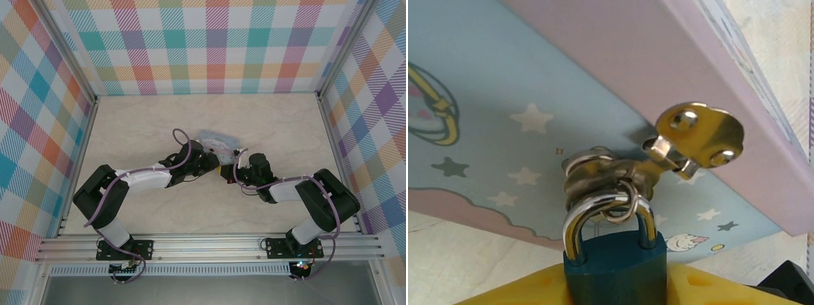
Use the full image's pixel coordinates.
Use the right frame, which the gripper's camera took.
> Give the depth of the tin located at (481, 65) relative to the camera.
about 58 mm
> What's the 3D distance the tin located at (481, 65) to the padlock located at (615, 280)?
about 53 mm
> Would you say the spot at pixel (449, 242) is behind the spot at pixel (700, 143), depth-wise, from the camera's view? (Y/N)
Y
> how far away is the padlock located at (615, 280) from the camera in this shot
about 75 mm
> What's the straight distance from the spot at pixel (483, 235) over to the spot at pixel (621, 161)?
about 103 mm
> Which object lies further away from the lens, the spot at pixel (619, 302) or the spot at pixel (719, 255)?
the spot at pixel (719, 255)
